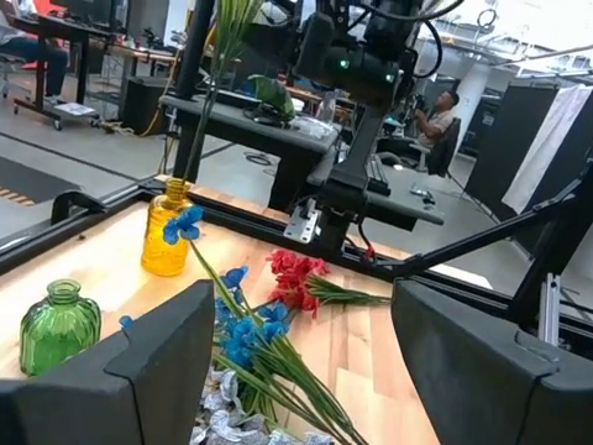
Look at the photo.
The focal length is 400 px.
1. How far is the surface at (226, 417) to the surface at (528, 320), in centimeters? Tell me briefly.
Estimated: 61.3 centimetres.
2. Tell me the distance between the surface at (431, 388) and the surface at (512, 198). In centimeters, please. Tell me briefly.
Approximately 453.0 centimetres.
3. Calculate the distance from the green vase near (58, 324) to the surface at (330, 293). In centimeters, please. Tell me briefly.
Roughly 37.1 centimetres in a straight line.
